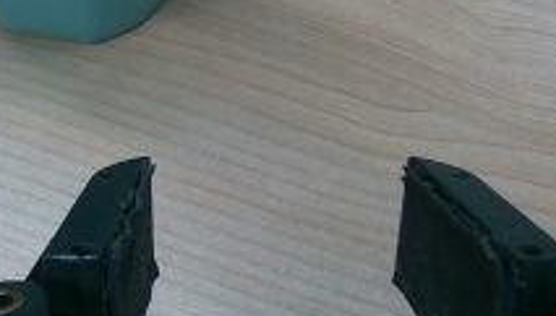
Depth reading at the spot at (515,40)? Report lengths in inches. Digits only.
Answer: 8.1
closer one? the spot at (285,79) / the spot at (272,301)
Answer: spot at (272,301)
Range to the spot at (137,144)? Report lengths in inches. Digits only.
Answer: 6.5
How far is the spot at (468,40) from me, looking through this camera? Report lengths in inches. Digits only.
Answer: 8.0
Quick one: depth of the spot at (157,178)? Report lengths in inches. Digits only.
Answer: 6.4
